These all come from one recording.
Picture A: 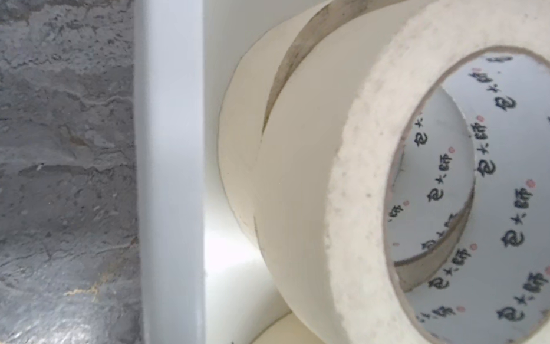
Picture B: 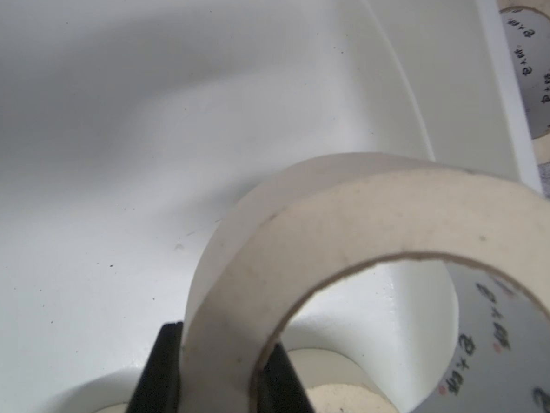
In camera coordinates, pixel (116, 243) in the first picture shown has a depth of 14.4cm.
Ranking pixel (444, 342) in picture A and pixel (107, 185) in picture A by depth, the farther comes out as pixel (107, 185) in picture A.
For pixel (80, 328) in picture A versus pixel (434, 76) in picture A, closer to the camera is pixel (434, 76) in picture A.
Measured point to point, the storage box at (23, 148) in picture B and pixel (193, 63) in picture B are 11.9cm apart.
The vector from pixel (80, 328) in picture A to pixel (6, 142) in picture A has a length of 7.1cm.
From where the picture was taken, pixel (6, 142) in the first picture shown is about 12.1cm away.
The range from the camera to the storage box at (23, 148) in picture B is 16.8cm.
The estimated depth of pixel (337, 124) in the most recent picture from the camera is 22.4cm.
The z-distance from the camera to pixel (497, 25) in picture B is 14.9cm.
